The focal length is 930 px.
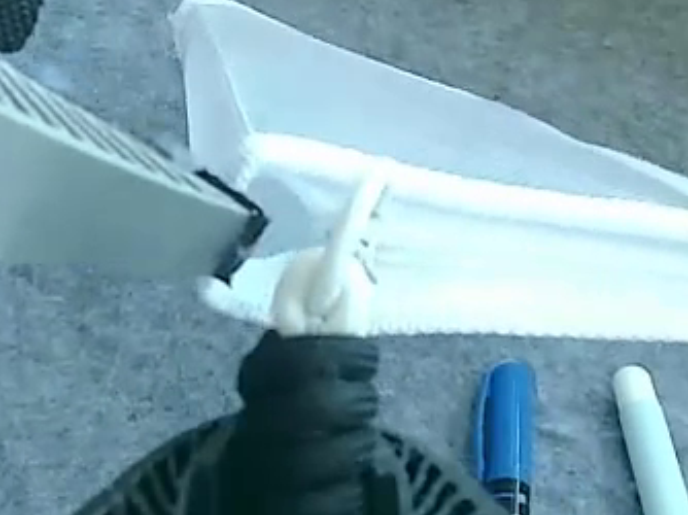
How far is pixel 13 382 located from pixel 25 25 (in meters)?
0.105

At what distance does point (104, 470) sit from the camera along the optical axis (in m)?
0.236

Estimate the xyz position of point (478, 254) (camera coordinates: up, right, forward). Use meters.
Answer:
(0.000, 0.022, 0.150)

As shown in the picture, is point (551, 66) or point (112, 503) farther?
point (551, 66)

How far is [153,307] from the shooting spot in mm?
276

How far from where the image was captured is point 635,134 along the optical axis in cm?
37.1

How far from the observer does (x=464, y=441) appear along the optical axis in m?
0.255

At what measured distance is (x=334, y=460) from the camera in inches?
4.37

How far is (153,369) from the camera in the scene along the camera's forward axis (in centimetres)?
26.0

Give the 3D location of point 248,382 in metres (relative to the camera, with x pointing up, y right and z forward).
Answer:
(-0.016, -0.012, 0.119)

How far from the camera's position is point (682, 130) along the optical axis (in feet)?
1.237

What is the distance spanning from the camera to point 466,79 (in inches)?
15.14

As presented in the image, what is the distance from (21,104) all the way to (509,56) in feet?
1.056

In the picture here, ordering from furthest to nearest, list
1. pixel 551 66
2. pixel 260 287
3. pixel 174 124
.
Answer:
1. pixel 551 66
2. pixel 174 124
3. pixel 260 287

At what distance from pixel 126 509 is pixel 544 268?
8.3 cm

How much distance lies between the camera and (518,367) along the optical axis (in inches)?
10.31

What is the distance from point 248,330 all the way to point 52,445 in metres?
0.064

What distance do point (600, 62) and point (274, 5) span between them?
0.475 feet

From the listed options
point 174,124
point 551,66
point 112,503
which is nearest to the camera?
point 112,503

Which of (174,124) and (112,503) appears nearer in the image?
(112,503)

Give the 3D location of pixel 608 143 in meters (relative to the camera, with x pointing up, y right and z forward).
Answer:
(0.045, 0.104, 0.365)

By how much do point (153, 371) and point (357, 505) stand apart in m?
0.158
